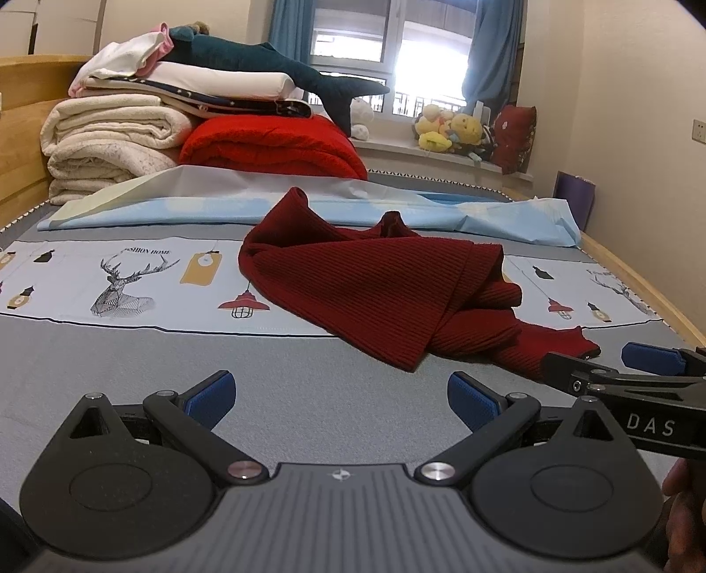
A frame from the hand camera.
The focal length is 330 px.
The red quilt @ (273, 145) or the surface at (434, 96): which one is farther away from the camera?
surface at (434, 96)
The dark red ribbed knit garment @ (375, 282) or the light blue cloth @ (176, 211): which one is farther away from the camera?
light blue cloth
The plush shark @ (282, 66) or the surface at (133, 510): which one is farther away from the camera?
plush shark @ (282, 66)
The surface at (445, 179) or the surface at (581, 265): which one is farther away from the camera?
surface at (445, 179)
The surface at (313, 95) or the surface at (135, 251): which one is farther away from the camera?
surface at (313, 95)
